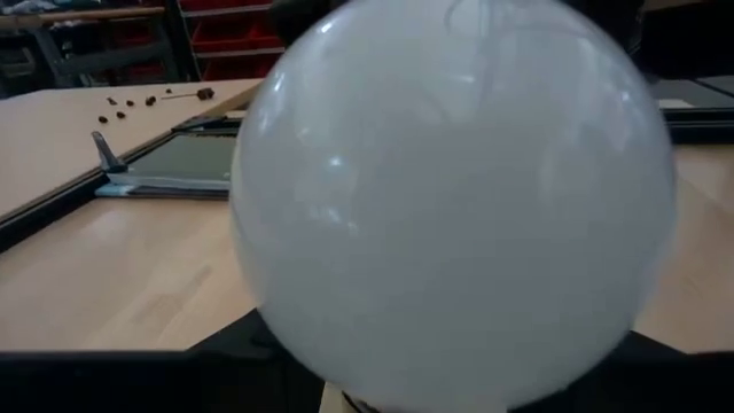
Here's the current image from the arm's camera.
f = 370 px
How far away does the point at column 220, row 244 sit from the point where this was shot? Tell me briefly.
Answer: Maybe 30.9 centimeters.
In three-dimensional space, how far apart are the point at column 216, row 293 and the point at column 220, row 244? Tell me briefly.
Answer: Roughly 6.2 centimeters in a straight line.
What's farther from the viewpoint: the point at column 216, row 293 or the point at column 125, row 230? Answer in a sentence.
Answer: The point at column 125, row 230 is further away.
What's the distance to the point at column 587, row 306 from the camera position? Tell me briefly.
Answer: Estimated at 5.1 centimeters.
Of the point at column 244, row 17 and the point at column 259, row 335, which sits deeper in the scene? Answer in a sentence.
Answer: I'd go with the point at column 244, row 17.
Measure the point at column 259, row 335 to the point at column 587, row 306, straight line. Tell me briefly.
Answer: approx 5.1 centimeters
